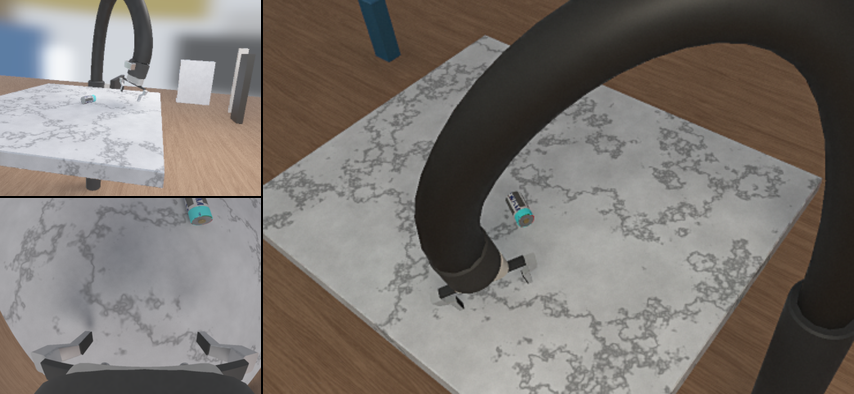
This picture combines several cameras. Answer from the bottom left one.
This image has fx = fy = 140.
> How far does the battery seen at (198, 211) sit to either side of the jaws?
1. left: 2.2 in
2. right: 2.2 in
2.
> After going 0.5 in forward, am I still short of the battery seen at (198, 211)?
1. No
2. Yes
2.
